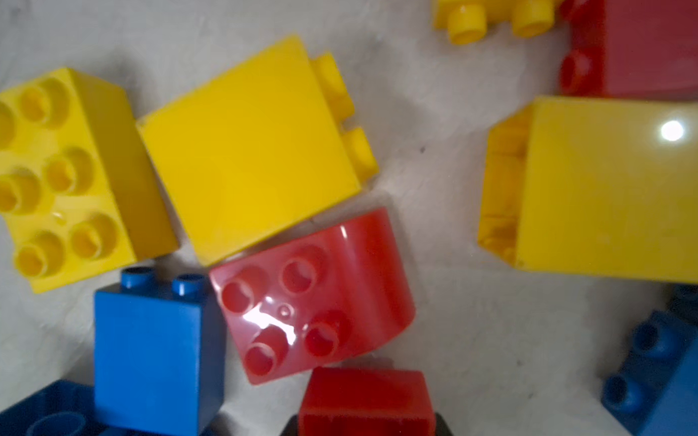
A straight line from the curved red brick seen at (312, 295) to the blue bricks seen at (158, 355) would be 0.05 metres long.
The z-distance from the camera to the point at (256, 189) is 0.07 metres.
Seen from the camera, the blue bricks seen at (158, 355) lies at a depth of 0.10 metres.
The curved red brick seen at (312, 295) appears at a camera distance of 0.08 metres.
A straight line from the point at (190, 44) to the point at (423, 199) would be 0.08 metres long.
Of the point at (524, 250) and the point at (190, 44), the one sitting further away is the point at (190, 44).
The camera is separated from the point at (313, 393) by 0.09 metres.
